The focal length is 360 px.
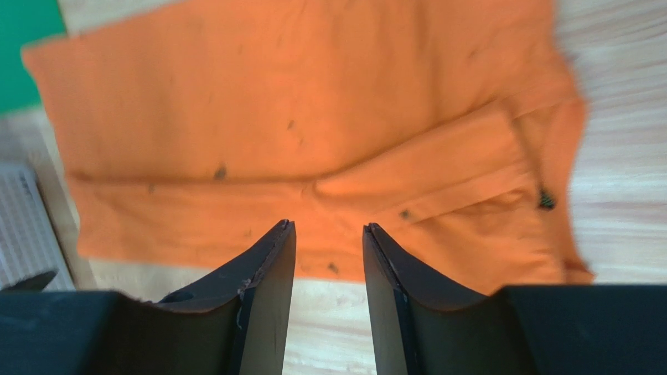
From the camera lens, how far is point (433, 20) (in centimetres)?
27.4

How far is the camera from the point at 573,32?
0.244 meters

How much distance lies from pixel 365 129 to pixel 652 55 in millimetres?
201

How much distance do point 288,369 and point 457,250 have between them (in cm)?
26.6

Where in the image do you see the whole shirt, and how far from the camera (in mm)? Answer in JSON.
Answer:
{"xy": [311, 113], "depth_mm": 333}

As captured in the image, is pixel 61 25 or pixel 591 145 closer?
pixel 591 145

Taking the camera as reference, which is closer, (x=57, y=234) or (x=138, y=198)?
(x=138, y=198)

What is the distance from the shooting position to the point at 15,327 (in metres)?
0.032

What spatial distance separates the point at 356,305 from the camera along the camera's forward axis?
373 millimetres

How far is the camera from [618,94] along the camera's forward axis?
24.4 cm

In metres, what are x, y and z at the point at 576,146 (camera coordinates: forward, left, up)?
(0.261, -0.178, 0.030)

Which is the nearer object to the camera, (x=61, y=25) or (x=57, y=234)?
(x=61, y=25)

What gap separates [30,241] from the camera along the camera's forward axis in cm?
50.3

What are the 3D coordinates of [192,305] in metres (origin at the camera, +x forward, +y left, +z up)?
(0.064, 0.025, -0.021)

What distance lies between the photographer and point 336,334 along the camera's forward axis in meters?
0.393

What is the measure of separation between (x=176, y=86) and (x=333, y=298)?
287mm

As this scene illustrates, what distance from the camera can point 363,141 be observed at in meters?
0.320

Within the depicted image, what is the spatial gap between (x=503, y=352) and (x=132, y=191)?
1.663 feet
